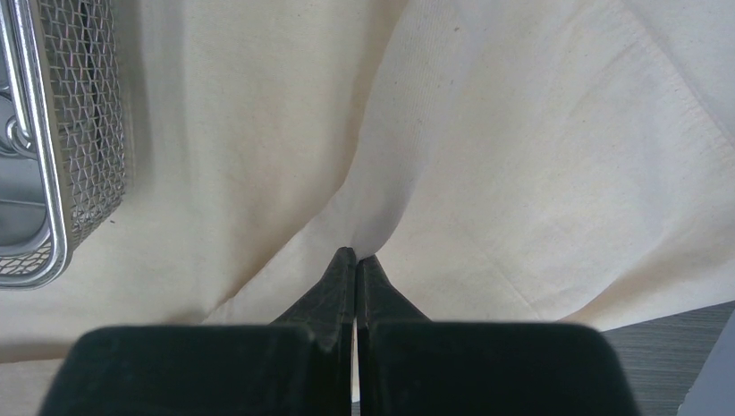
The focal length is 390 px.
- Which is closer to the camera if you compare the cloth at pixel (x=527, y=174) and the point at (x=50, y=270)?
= point at (x=50, y=270)
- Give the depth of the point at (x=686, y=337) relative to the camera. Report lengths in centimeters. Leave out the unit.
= 27.4
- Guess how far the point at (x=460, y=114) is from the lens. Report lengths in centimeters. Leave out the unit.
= 21.1
